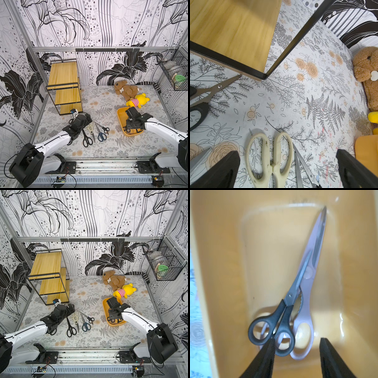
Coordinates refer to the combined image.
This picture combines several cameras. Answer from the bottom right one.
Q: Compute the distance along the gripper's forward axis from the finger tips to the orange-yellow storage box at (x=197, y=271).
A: 1.6 cm
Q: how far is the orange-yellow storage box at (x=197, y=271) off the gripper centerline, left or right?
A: left: 8.1 cm
